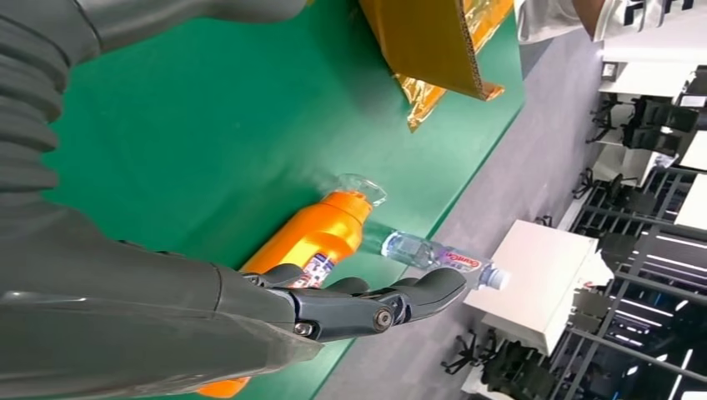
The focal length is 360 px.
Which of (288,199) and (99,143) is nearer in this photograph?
(99,143)

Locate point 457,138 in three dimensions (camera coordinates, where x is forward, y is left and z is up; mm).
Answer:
(636, -186, 117)

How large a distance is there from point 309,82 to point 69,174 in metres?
0.214

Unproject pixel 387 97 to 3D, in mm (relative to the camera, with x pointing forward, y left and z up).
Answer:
(455, -44, 136)

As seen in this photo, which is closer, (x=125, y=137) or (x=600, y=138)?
(x=125, y=137)

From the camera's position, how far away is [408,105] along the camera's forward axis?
1.629 ft

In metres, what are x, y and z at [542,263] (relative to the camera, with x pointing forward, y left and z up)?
(2.603, -1.385, -0.431)

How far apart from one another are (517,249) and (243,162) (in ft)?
9.179

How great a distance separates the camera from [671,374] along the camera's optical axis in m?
2.864

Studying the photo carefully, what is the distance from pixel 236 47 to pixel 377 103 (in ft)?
0.651

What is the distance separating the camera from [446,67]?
376mm

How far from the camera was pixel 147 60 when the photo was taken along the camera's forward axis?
243 millimetres

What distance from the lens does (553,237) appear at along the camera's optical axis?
2709 millimetres

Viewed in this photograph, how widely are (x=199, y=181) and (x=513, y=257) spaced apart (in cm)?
278.8

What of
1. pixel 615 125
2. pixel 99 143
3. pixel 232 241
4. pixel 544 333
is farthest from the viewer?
pixel 615 125

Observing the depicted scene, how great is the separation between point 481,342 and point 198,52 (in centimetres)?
292.4

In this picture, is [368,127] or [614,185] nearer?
[368,127]

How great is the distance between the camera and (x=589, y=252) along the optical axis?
8.384 ft

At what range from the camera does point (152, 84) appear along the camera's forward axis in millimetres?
250

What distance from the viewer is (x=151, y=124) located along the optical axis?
0.257m

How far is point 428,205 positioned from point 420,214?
2.6 cm

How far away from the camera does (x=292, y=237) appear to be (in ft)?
1.142

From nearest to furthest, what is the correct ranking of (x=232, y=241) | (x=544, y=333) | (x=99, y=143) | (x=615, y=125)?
1. (x=99, y=143)
2. (x=232, y=241)
3. (x=544, y=333)
4. (x=615, y=125)
